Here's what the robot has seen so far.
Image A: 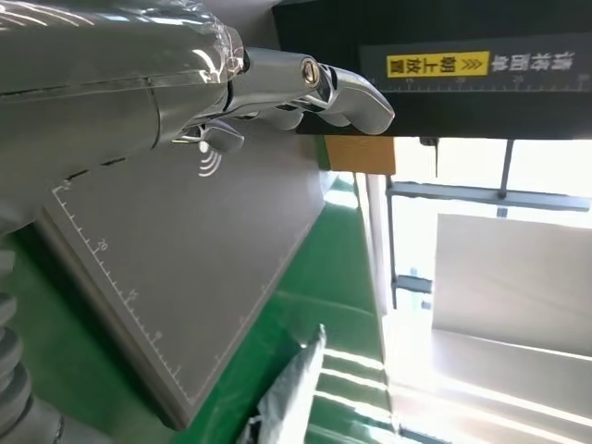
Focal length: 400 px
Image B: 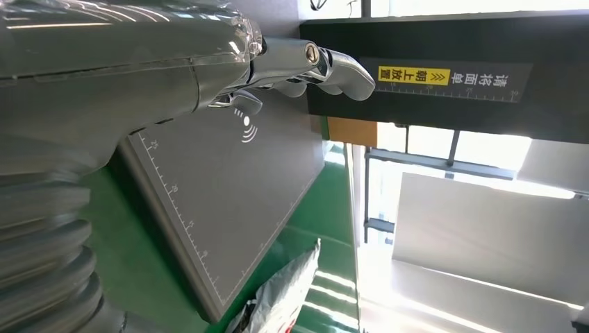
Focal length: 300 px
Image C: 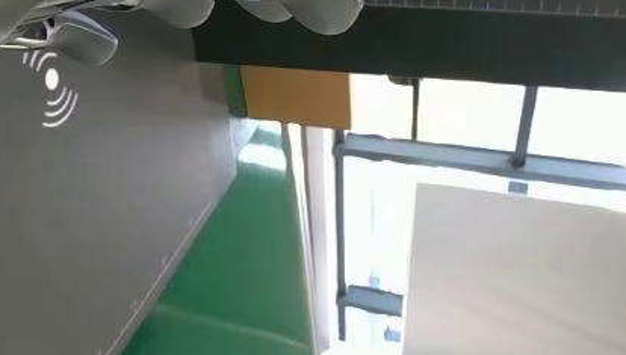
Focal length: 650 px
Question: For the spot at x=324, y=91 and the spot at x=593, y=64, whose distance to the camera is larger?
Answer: the spot at x=324, y=91

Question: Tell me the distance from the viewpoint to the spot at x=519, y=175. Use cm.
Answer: 284.5 cm

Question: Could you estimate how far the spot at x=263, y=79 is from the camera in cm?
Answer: 57.9 cm

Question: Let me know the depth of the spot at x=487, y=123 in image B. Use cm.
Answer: 36.3 cm

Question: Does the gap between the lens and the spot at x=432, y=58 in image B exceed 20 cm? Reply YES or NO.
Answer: YES

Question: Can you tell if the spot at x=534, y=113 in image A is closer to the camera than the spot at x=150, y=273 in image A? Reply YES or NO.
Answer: NO

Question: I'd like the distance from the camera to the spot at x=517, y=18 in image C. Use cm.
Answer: 38.8 cm

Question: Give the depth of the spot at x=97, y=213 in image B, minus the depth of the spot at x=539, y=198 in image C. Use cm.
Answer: -256.1 cm

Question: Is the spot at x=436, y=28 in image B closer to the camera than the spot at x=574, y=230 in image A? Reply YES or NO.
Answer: YES

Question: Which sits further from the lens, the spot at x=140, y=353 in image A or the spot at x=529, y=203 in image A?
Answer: the spot at x=529, y=203 in image A

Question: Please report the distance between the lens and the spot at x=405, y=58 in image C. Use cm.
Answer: 42.0 cm

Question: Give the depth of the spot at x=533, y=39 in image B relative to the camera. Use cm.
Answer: 30.1 cm

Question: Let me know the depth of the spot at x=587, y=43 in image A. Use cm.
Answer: 29.9 cm

